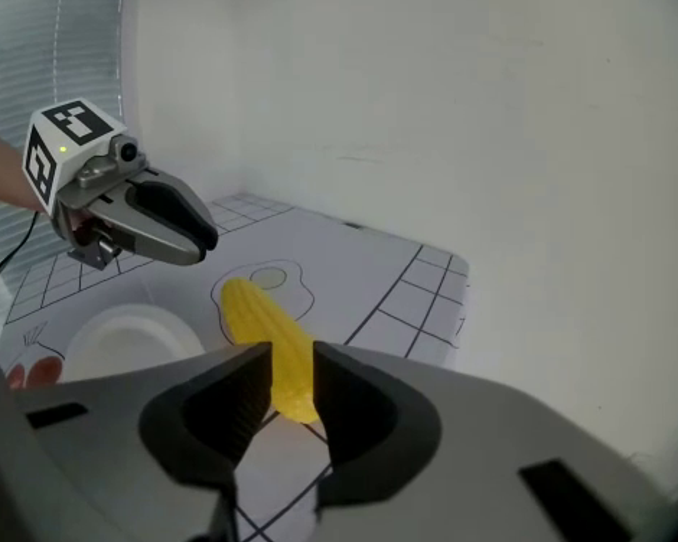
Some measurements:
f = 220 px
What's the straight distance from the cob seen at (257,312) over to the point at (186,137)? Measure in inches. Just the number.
20.0

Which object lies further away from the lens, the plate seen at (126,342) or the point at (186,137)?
point at (186,137)

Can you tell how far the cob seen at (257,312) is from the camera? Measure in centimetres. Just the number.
16.7

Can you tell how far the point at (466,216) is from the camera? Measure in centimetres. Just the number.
31.2

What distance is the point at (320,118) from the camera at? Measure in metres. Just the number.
0.354

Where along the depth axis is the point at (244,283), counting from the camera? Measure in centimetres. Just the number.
19.6

